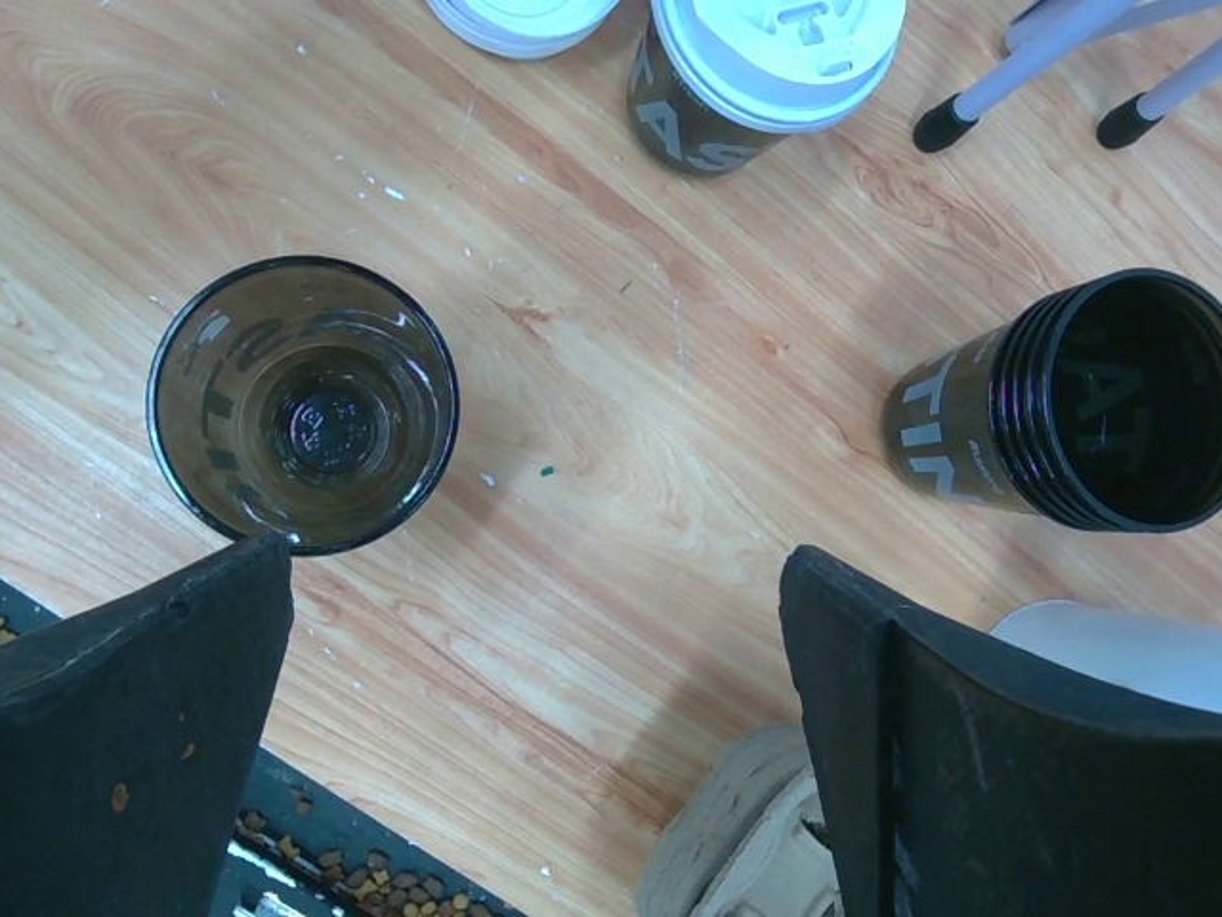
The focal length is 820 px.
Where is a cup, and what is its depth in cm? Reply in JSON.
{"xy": [1077, 421], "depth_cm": 34.0}
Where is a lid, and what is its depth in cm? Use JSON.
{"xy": [779, 58], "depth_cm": 26.5}
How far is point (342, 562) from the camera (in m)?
0.33
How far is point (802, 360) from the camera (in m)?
0.38
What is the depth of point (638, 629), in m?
0.35
